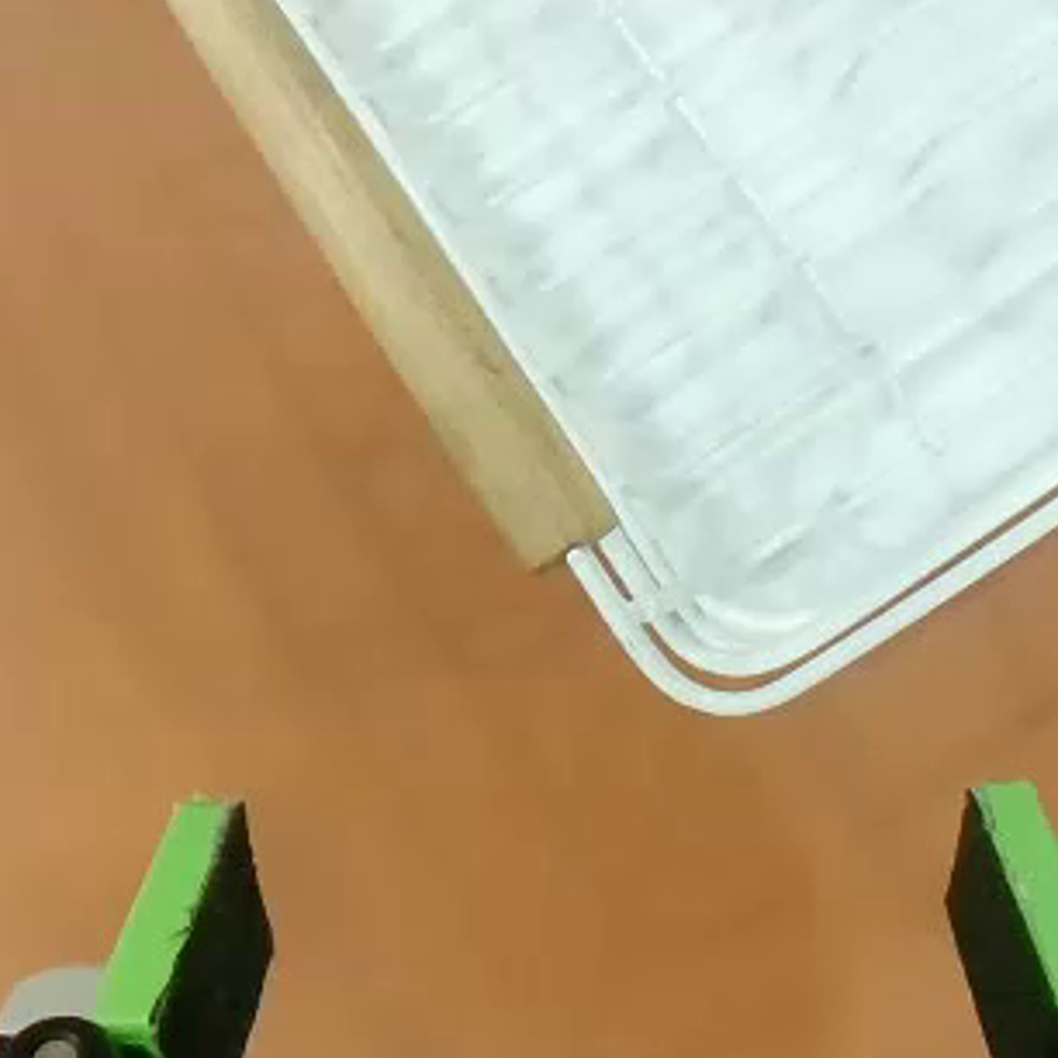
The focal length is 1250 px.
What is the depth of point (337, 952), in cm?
28.6
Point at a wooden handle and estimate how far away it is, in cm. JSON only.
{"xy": [492, 420], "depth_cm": 15.7}
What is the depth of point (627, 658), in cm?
28.7
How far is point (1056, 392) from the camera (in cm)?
27.8
